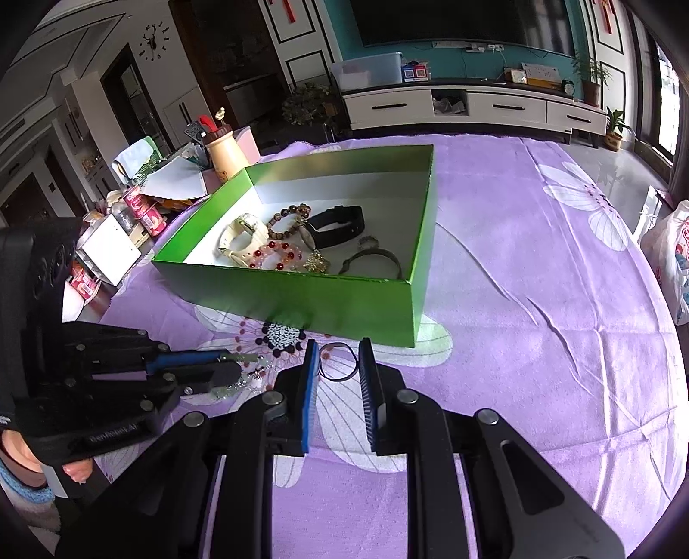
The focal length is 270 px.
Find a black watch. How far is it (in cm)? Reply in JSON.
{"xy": [352, 228], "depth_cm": 27.0}
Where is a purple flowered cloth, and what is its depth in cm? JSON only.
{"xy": [546, 323], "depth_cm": 16.1}
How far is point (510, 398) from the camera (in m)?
0.137
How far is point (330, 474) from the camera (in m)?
0.136
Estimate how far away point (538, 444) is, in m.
0.107
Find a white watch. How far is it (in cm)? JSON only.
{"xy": [247, 222], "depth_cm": 30.0}
